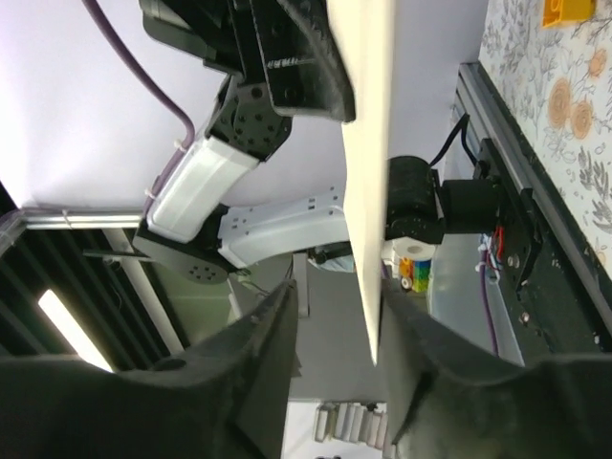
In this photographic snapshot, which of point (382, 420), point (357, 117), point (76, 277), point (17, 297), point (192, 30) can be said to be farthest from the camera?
point (76, 277)

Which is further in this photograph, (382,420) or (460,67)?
(382,420)

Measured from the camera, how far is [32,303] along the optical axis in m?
2.523

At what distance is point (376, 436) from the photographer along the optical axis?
2.064 meters

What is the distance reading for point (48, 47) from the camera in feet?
2.341

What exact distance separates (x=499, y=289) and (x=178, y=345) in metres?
4.065

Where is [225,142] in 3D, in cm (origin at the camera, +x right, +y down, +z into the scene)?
(-6.8, -7.4, 36.0)

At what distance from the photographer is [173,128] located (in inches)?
31.32

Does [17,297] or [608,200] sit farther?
[17,297]

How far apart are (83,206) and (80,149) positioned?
0.149 metres

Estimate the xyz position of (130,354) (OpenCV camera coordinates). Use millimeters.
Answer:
(-1405, 1006, 3418)

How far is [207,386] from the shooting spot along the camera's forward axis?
0.059 m

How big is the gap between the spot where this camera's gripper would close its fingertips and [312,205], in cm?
32.1

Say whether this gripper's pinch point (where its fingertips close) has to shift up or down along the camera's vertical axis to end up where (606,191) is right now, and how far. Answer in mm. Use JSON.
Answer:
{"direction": "up", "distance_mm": 45}

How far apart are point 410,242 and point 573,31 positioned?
24.2 cm

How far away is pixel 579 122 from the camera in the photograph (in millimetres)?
292

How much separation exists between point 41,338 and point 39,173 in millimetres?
2119

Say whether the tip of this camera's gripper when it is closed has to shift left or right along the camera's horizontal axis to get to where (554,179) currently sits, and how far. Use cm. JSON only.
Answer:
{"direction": "right", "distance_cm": 19.9}

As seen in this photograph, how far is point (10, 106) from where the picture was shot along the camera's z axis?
0.798 meters

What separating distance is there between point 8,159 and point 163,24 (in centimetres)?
77.2

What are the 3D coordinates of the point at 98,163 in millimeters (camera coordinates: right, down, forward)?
(-418, -132, 867)

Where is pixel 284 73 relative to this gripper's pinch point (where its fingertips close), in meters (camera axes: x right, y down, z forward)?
(-0.021, -0.098, 0.059)

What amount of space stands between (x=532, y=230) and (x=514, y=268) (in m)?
0.051

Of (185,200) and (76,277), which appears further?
(76,277)

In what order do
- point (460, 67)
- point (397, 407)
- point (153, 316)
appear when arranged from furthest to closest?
point (153, 316) → point (460, 67) → point (397, 407)

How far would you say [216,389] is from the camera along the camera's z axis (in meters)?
0.063

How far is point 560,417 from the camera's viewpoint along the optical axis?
0.113 feet
